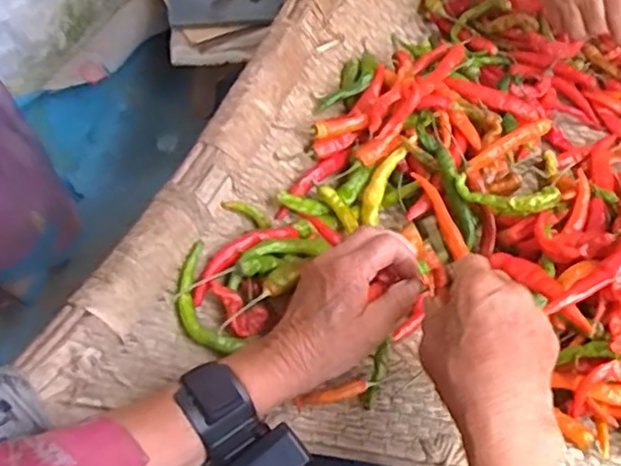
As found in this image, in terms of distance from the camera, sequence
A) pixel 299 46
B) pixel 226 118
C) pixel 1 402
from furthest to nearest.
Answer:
pixel 299 46
pixel 226 118
pixel 1 402

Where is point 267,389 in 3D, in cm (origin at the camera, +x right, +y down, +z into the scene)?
(-2.3, 9.9, 42.4)

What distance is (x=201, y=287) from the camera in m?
0.495

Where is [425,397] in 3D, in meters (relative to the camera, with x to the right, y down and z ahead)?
(0.087, 0.122, 0.477)

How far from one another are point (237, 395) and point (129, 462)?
6.7 cm

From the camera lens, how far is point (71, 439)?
0.392m

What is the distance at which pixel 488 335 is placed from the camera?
34.8cm

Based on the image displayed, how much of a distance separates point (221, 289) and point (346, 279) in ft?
0.346

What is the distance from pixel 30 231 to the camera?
0.830 meters

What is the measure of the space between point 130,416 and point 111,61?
0.721 metres

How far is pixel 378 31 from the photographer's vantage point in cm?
67.0

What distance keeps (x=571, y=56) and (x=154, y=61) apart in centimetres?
74.0

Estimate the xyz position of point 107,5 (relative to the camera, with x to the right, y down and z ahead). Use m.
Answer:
(-0.297, -0.349, 1.095)

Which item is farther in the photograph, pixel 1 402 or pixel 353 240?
pixel 353 240

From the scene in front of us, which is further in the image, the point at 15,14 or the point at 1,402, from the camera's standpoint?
the point at 15,14

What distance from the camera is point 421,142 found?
0.585m

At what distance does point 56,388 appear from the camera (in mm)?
439

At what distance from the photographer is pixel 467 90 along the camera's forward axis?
24.00 inches

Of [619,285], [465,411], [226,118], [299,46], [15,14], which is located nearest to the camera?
[465,411]

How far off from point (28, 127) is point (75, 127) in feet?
0.517

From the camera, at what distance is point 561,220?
1.730ft

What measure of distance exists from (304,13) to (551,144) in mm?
261

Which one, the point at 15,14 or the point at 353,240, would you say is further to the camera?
the point at 15,14
